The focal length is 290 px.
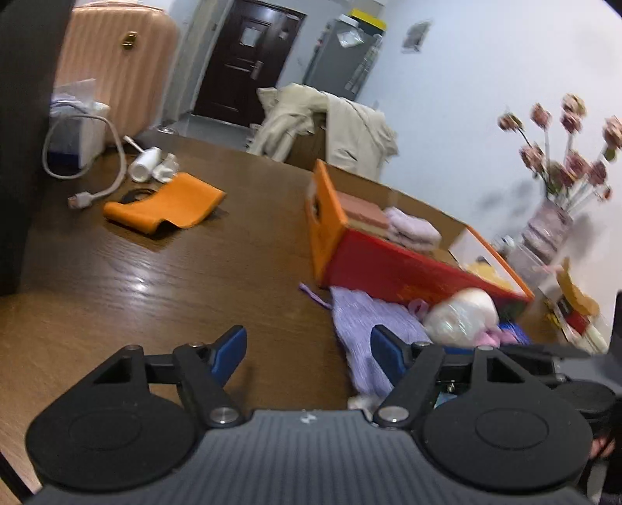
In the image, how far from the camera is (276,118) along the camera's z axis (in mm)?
989

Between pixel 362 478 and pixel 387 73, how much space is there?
106.64 inches

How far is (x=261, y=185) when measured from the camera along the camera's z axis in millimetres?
449

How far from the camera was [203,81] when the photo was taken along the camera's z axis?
3.691m

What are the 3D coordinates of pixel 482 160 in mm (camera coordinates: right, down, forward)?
(747, -430, 1051)

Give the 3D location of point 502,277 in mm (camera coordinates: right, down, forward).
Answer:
(315, 31, 400)

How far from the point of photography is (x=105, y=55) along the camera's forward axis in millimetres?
258

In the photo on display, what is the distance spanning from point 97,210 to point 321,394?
277mm

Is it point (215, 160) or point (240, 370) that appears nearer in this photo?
point (240, 370)

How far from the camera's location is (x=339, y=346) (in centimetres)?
23.0

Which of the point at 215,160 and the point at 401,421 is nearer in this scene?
the point at 401,421

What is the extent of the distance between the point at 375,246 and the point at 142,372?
0.723 feet

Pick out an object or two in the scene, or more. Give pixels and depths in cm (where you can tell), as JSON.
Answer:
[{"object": "orange cloth", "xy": [167, 206], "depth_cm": 27.9}, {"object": "pouch", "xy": [365, 323]}, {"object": "flower vase", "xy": [548, 229], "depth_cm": 61.5}, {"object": "white cable", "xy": [81, 200]}, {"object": "wooden table", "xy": [136, 280], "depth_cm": 19.9}]

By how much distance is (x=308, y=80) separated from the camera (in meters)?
2.533

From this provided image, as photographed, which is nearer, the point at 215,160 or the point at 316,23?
the point at 215,160

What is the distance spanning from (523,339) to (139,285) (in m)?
0.452

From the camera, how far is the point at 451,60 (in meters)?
1.286

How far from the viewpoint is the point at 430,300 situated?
310 mm
